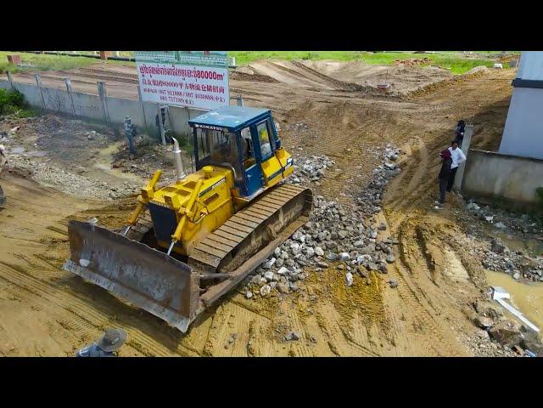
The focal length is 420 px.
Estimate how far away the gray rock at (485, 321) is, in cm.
632.4
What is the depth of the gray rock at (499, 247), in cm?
796.1
